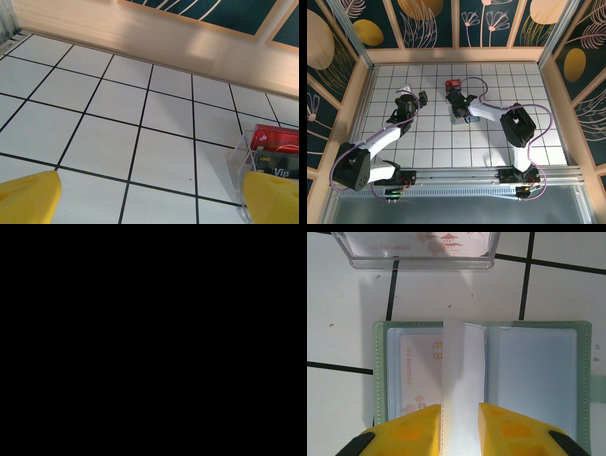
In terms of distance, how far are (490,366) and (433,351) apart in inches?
1.62

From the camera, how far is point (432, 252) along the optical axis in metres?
0.127

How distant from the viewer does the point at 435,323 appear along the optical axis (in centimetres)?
13.5

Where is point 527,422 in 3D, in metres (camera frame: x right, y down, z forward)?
(0.027, 0.029, 0.070)

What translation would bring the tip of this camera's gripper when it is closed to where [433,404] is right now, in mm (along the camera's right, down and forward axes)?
(-18, 6, 36)

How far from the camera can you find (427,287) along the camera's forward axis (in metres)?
0.139

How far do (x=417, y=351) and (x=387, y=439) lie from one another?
0.074 meters

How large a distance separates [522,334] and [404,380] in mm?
90

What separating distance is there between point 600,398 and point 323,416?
214 mm

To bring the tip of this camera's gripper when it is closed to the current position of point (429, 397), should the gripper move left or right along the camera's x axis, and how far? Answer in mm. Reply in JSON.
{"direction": "left", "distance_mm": 21}

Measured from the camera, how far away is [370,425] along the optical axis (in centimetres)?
13.8

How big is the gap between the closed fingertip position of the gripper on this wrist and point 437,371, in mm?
43

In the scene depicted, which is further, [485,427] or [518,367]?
[518,367]

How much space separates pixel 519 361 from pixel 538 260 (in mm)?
80

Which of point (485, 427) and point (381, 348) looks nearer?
point (485, 427)

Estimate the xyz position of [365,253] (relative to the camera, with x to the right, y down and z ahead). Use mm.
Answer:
(-63, -64, 126)

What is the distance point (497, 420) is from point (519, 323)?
0.087 m

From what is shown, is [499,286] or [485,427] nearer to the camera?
[485,427]

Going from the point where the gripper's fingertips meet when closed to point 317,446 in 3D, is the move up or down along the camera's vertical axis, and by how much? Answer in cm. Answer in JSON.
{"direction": "down", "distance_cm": 4.2}

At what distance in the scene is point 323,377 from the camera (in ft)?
0.451

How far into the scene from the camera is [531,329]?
5.26 inches

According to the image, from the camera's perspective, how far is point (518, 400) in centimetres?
13.0

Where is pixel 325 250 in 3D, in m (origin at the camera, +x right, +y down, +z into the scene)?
(-0.097, -0.071, 0.136)

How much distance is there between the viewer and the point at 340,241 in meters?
0.119

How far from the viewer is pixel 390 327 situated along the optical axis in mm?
133
